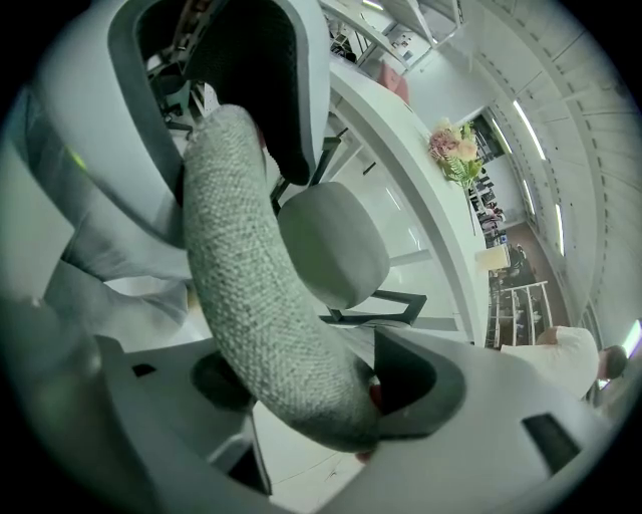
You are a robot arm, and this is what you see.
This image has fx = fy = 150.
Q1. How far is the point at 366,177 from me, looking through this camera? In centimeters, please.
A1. About 146.9 cm

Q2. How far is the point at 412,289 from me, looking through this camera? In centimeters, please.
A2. About 146.1 cm

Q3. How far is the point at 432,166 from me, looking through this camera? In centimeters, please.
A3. About 25.5 cm

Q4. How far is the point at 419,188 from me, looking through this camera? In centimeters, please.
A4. About 21.6 cm

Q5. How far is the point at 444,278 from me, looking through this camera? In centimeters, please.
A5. About 29.2 cm

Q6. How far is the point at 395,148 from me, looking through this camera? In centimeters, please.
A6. About 20.5 cm

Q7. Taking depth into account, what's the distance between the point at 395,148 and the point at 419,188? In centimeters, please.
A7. About 7.7 cm

